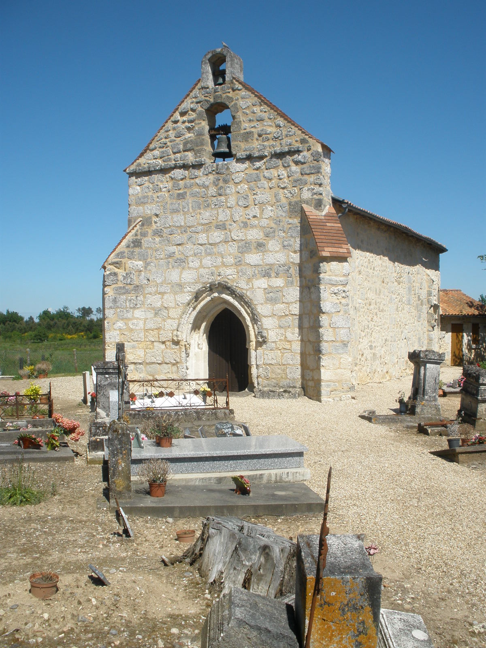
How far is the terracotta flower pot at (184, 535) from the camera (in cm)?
459.4
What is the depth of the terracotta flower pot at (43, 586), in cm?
354.3
